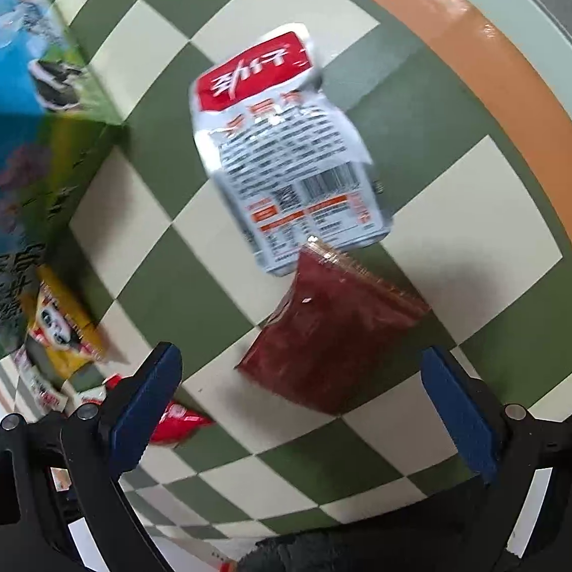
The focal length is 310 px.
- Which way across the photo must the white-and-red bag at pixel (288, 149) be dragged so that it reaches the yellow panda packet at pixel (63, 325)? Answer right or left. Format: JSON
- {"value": "left"}
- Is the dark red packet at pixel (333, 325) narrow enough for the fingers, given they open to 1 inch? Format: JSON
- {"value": false}
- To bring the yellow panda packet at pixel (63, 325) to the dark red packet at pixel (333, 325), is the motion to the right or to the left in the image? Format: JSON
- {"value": "right"}
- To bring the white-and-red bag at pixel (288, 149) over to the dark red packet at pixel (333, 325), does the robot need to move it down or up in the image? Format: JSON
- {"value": "down"}
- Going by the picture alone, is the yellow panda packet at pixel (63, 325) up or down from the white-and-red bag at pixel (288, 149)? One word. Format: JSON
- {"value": "down"}
